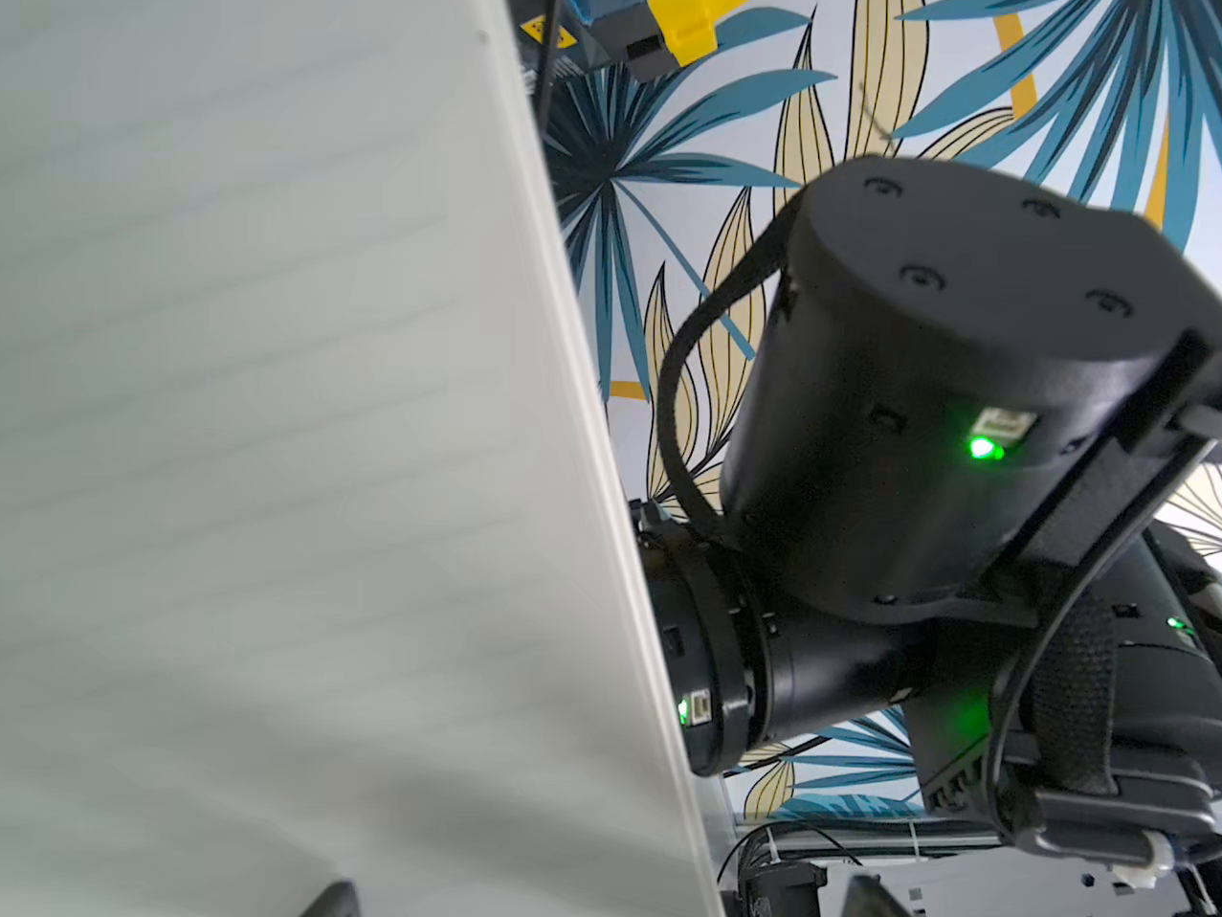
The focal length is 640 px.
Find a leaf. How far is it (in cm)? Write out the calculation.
Location: (885, 41)
Opposite edges: (851, 60), (925, 65)
Size in pixels = √((925 - 851)² + (65 - 60)²) = 74 px
Physical size ≈ 5.6 cm
Depth = focal length · physical size / size in pixels = 640 · 5.6 / 74 = 48.4 cm
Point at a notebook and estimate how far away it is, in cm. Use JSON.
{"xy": [165, 599], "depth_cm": 7.6}
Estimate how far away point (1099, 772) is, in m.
0.135
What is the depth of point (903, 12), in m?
0.483
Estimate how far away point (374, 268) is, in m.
0.061
